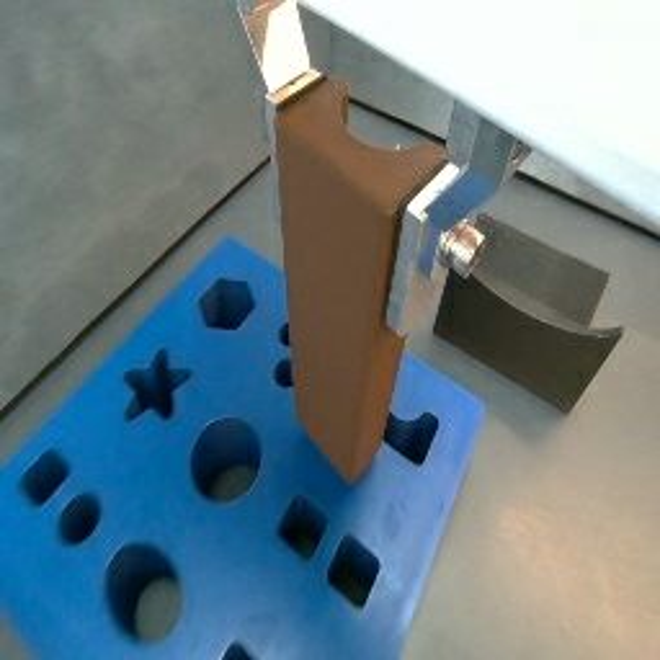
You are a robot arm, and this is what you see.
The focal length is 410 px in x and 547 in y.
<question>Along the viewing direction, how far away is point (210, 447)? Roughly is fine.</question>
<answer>About 10 inches.</answer>
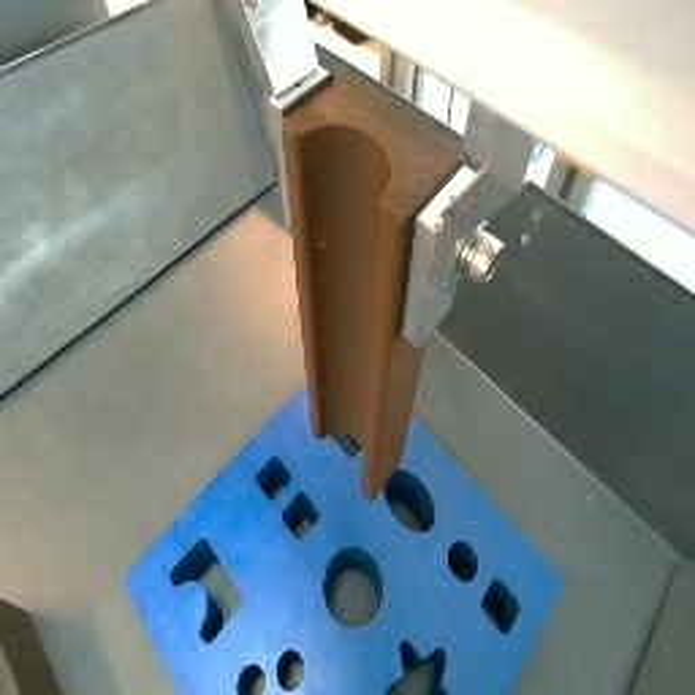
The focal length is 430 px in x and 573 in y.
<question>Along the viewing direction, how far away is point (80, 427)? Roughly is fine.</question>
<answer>About 16 inches.</answer>
